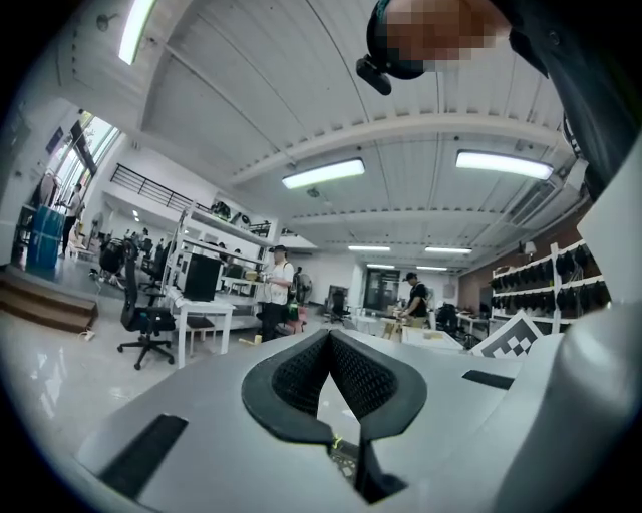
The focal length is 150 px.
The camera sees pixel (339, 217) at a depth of 136.3 inches.
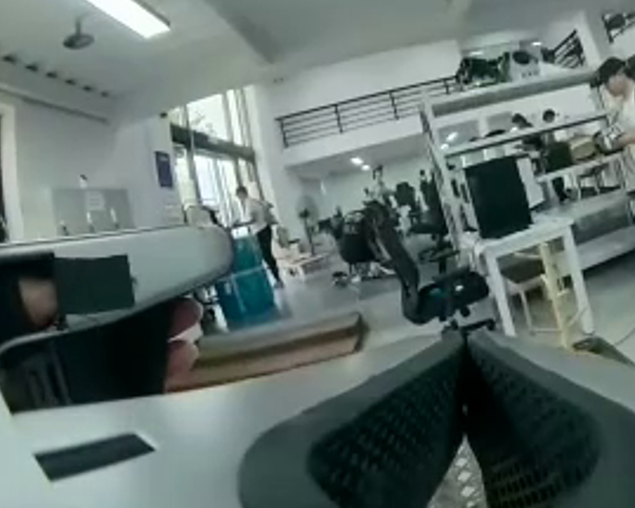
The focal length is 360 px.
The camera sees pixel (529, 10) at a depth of 103.8 inches.
